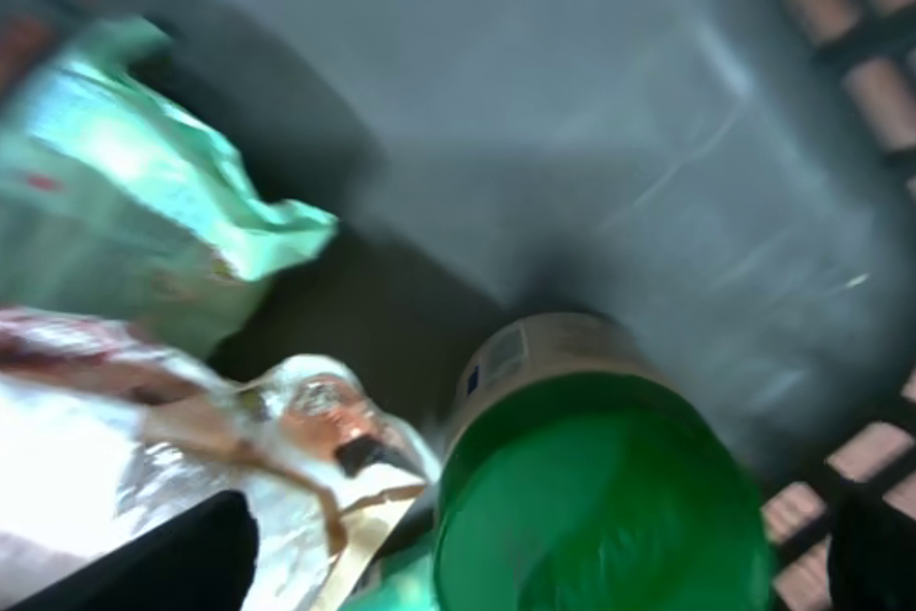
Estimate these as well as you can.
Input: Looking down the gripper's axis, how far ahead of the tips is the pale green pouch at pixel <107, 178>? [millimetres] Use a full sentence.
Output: The along-axis distance from the fingertips to the pale green pouch at pixel <107, 178> works out to 69 millimetres.
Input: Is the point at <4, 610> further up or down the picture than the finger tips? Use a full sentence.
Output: In the picture, the point at <4, 610> appears further down.
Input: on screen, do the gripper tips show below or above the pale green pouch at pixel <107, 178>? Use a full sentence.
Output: In the 2D image, the gripper tips are below the pale green pouch at pixel <107, 178>.
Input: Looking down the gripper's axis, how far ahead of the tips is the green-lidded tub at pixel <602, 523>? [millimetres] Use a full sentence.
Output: The along-axis distance from the fingertips to the green-lidded tub at pixel <602, 523> works out to 7 millimetres.
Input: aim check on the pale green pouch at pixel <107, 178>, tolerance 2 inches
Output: nope
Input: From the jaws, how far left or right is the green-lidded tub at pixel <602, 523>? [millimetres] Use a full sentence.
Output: The off-center distance of the green-lidded tub at pixel <602, 523> from the gripper centerline is 17 millimetres to the right.
